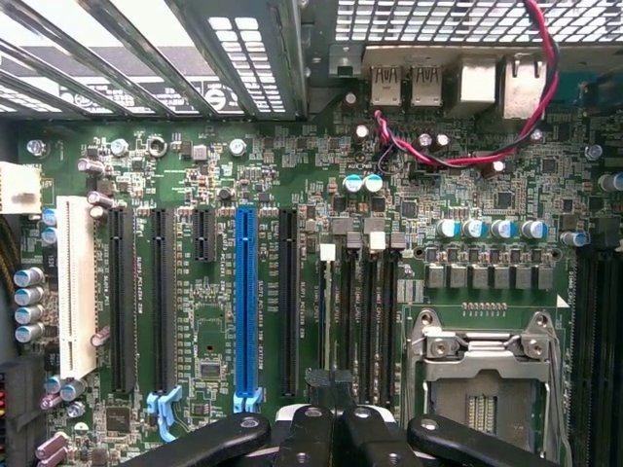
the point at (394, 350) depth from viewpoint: 8 in.
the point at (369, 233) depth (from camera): 7 in.
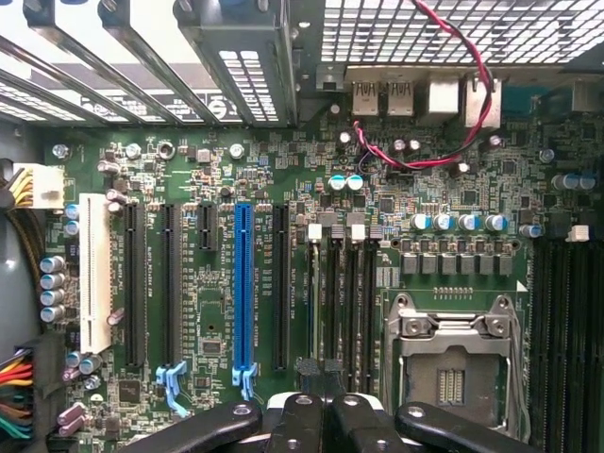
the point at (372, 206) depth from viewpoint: 8 in.
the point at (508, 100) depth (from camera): 8 in.
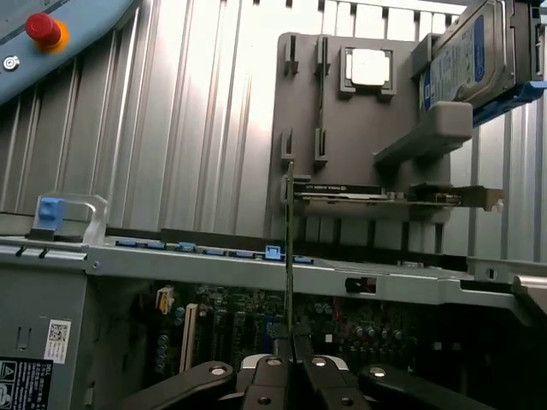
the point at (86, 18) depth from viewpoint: 14 in.
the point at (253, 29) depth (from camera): 16 in.
